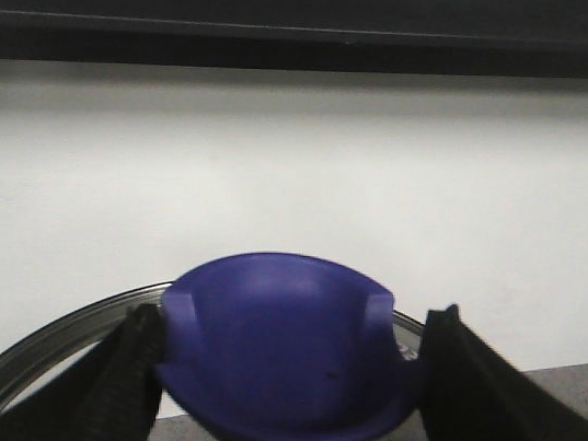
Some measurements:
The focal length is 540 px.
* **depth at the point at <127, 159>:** 339 mm
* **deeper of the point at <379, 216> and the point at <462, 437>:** the point at <379, 216>
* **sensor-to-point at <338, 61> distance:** 280 mm
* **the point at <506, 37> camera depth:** 295 mm
